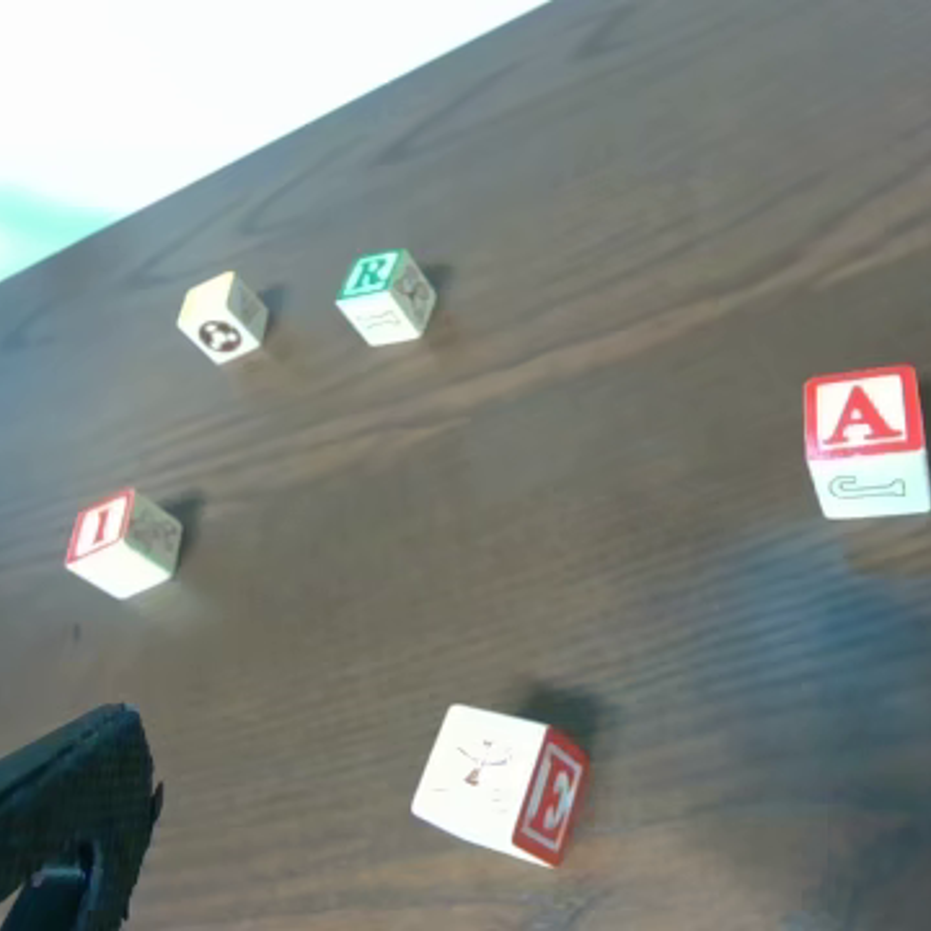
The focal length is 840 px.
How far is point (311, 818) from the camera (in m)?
0.26
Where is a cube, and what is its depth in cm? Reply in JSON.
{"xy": [505, 777], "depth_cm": 20.8}
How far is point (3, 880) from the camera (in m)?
0.07
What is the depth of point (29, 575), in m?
0.40
